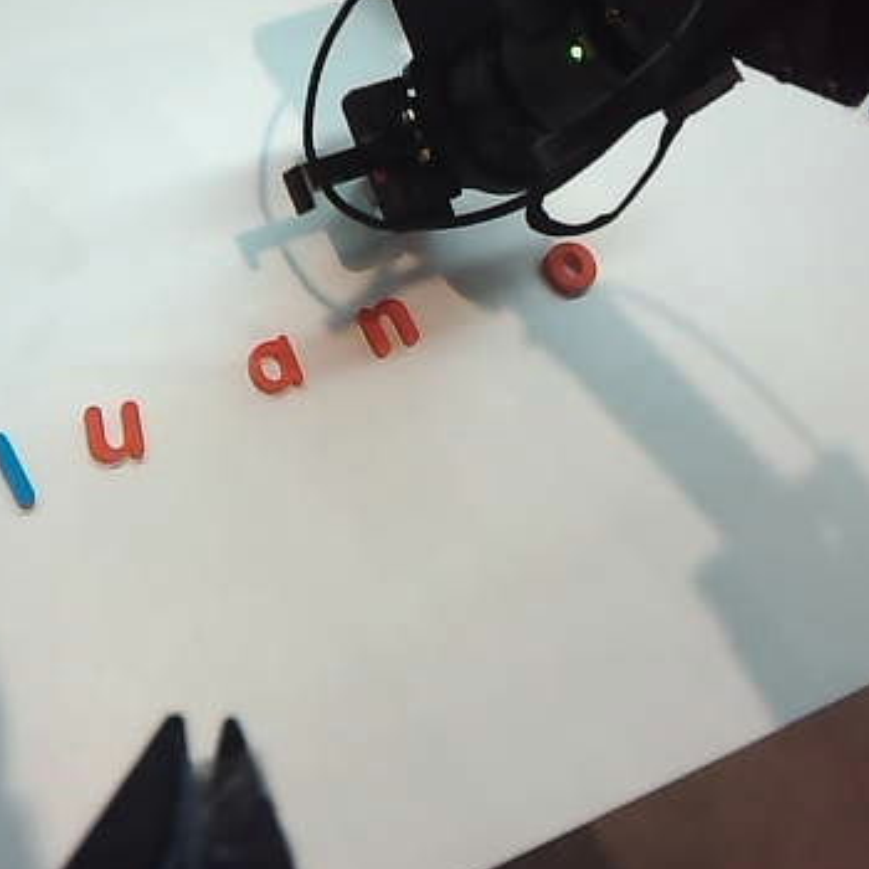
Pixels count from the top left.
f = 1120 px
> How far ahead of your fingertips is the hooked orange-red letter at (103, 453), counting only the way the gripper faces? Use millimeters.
Estimated 302 millimeters.
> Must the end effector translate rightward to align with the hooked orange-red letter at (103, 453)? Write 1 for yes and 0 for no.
0
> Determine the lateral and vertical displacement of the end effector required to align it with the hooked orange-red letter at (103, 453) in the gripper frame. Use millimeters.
Shift 77 millimeters left and 191 millimeters down.
